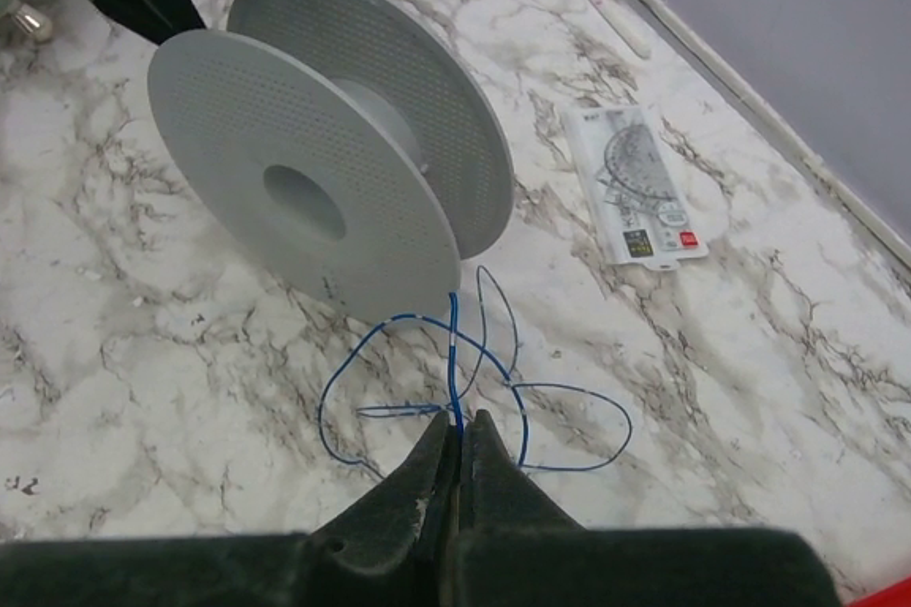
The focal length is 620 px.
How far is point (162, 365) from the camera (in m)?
0.401
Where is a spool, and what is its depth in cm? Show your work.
Position in the image: (328, 130)
Edge pixels: (226, 27), (460, 261)
Size in the image = sqrt((460 - 226)^2 + (261 - 27)^2) = 331 px
True size: about 14.4 cm
Depth = focal length * true size / size in the image = 620 * 14.4 / 331 = 27.0 cm
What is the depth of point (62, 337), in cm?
40.6
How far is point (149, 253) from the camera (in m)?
0.445
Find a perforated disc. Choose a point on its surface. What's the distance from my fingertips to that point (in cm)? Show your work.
Where the fingertips would meet: at (469, 425), depth: about 14.9 cm
Perforated disc: at (279, 154), depth: about 30.8 cm
Ahead = object depth - fingertip depth = 30.8 - 14.9 = 15.9 cm
Right of the fingertips: about -10.1 cm
Down from the fingertips: about -11.4 cm
Distance = sqrt(ahead^2 + right^2 + down^2) = sqrt(15.9^2 + (-10.1)^2 + (-11.4)^2) = 22.0 cm
